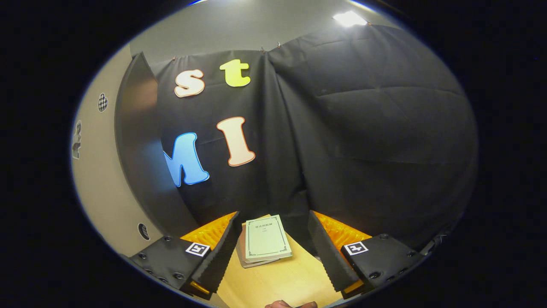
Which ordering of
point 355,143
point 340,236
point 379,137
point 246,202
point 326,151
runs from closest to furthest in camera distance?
point 340,236, point 379,137, point 355,143, point 326,151, point 246,202

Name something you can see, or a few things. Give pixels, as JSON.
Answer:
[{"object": "table", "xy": [282, 282]}]

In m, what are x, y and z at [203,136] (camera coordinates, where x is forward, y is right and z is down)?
(0.682, -0.393, -0.131)

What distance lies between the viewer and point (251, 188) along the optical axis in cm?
82.2

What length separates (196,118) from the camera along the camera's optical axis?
0.656 metres

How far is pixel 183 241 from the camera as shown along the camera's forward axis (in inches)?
2.62

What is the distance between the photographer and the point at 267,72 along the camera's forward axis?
82.3 centimetres

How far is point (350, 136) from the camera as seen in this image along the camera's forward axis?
568 mm

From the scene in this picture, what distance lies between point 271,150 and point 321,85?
0.534m

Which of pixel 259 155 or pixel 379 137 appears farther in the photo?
pixel 259 155

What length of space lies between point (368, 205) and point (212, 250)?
2.382 ft

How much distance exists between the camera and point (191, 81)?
0.602 metres

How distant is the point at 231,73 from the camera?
2.455 feet

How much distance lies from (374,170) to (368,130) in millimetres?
207

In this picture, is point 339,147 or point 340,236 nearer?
point 340,236

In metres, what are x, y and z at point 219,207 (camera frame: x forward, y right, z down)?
(0.719, -0.326, 0.336)

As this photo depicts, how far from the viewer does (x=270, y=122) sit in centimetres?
84.3

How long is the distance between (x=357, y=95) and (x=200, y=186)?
0.959m
